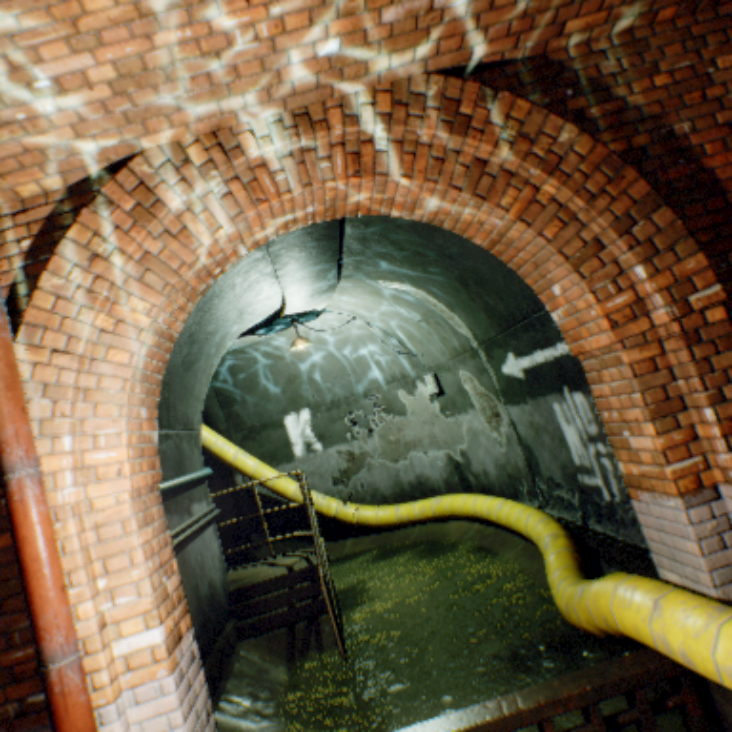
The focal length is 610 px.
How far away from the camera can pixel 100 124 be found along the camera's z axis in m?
3.42

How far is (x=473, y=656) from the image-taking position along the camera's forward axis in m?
6.67

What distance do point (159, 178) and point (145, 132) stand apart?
28 cm

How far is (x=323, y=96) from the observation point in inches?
149

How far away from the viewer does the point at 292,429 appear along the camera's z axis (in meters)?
13.6

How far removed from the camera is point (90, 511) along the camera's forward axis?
12.0ft

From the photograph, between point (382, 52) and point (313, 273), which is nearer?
point (382, 52)

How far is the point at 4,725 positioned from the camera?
3470mm

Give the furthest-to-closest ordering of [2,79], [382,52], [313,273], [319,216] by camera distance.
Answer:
[313,273] → [319,216] → [382,52] → [2,79]

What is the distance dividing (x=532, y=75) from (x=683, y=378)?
2206mm

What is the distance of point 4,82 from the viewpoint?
2973 mm

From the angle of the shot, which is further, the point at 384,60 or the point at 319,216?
the point at 319,216

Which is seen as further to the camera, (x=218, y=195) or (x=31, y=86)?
(x=218, y=195)

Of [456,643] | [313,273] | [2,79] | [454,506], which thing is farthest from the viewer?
[454,506]

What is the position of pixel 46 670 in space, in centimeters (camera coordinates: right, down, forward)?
(-167, 157, 319)

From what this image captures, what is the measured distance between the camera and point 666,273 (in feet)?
12.6

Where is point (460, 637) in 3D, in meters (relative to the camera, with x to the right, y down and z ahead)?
(1.06, 3.09, 7.28)

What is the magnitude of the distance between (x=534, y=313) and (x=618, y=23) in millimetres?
3155

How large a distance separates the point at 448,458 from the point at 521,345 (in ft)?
15.4

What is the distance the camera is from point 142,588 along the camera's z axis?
3.64 metres

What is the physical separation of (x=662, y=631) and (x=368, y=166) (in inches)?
131

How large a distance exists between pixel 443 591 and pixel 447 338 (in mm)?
3868

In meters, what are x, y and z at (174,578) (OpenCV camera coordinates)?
(-1.29, 1.41, 4.12)
